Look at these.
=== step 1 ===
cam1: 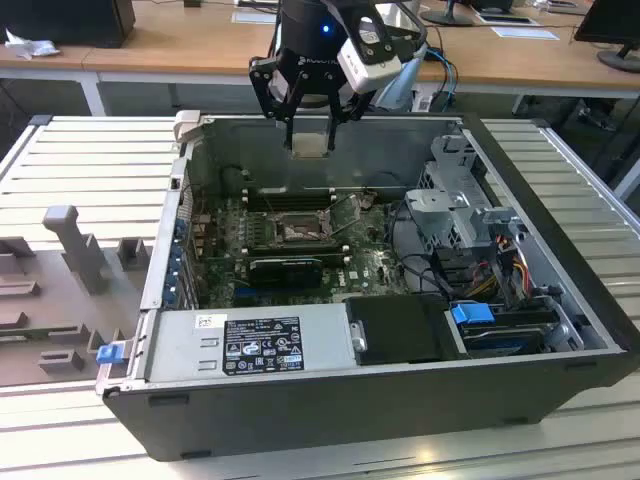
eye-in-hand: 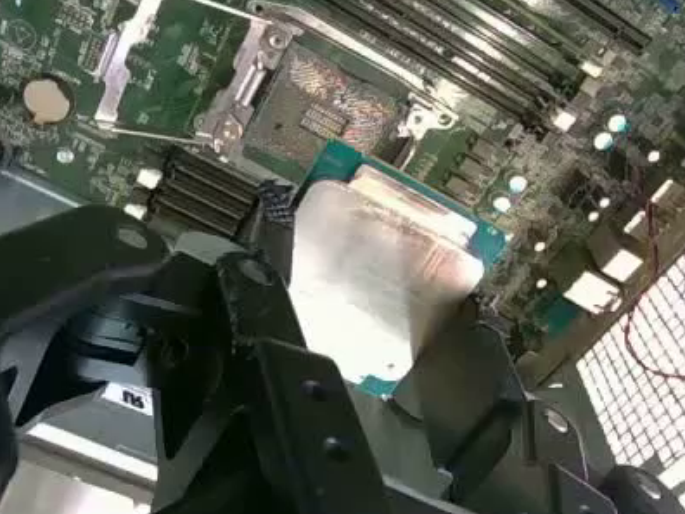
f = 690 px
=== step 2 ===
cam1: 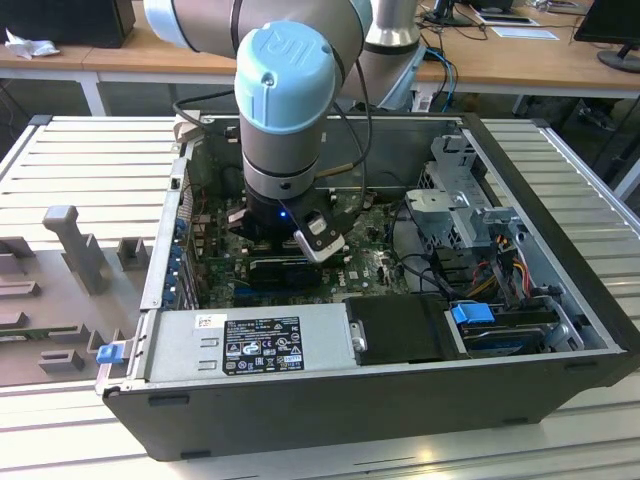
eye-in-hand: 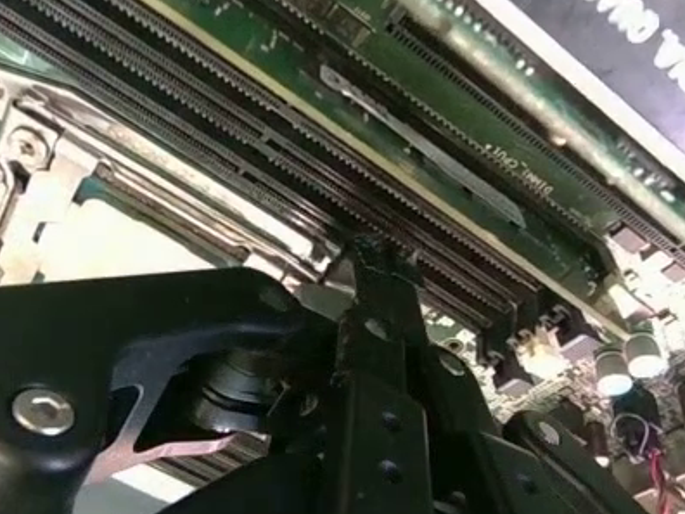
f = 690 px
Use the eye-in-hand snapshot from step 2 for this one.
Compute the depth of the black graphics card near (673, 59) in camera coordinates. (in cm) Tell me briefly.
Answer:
The depth is 5.8 cm.
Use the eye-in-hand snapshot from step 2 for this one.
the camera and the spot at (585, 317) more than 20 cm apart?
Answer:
no
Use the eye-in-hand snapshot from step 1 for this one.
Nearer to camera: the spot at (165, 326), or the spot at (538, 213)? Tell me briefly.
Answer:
The spot at (165, 326), by the look of it.
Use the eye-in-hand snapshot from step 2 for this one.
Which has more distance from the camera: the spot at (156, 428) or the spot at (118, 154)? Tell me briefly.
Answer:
Farther: the spot at (118, 154)
